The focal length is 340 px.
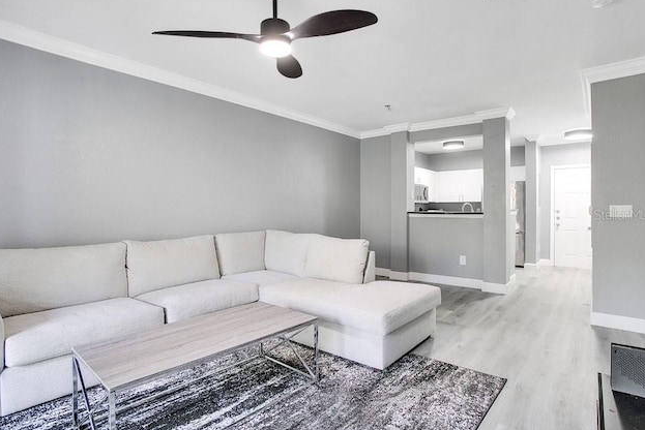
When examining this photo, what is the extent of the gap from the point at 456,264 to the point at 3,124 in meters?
5.44

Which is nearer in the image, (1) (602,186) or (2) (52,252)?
(2) (52,252)

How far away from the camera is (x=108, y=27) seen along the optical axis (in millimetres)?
2616

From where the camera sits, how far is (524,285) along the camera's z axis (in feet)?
17.4

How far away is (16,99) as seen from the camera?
2651 millimetres

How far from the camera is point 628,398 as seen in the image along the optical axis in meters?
1.24

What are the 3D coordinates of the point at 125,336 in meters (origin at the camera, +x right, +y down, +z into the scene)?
(-1.31, 0.81, 2.29)

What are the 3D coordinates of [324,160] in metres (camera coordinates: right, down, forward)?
(0.03, -0.87, 5.51)

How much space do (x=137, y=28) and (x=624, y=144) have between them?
453cm

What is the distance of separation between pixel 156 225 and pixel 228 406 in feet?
6.78

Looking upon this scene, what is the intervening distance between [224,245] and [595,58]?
4049 millimetres

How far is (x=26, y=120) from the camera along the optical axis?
270 cm

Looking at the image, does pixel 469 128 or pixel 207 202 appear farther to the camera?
pixel 469 128

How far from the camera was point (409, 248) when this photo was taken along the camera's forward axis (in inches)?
227

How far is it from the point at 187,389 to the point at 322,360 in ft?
3.23

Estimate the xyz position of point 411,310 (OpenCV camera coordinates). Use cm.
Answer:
(69, 74, 266)

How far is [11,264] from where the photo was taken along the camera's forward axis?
2404mm

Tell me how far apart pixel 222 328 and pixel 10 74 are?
2.53m

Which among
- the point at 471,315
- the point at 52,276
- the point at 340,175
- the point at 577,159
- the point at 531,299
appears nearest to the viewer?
the point at 52,276

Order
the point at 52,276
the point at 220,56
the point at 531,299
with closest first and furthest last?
the point at 52,276
the point at 220,56
the point at 531,299

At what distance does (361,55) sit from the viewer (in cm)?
308

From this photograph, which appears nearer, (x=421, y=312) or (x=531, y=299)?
(x=421, y=312)

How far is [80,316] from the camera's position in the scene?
7.44 ft
